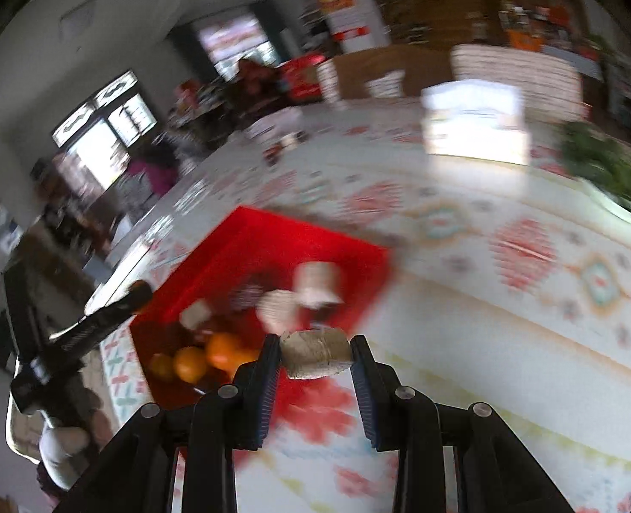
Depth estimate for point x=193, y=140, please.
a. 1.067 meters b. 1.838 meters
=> a. 1.067 meters
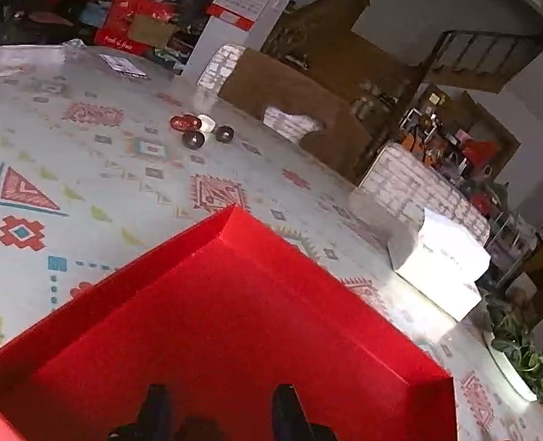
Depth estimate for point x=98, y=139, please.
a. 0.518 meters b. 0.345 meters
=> b. 0.345 meters
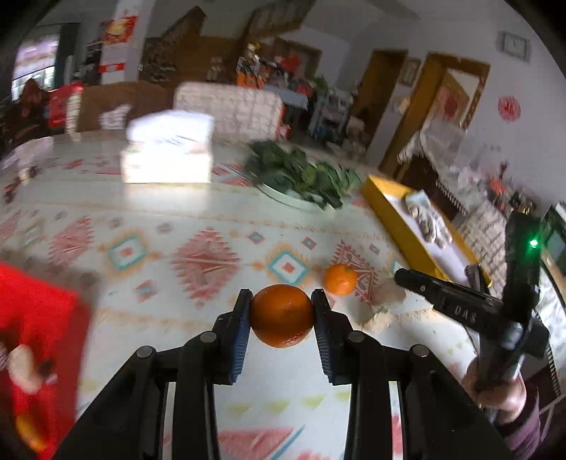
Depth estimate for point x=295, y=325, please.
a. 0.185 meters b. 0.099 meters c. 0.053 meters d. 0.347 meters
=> b. 0.099 meters
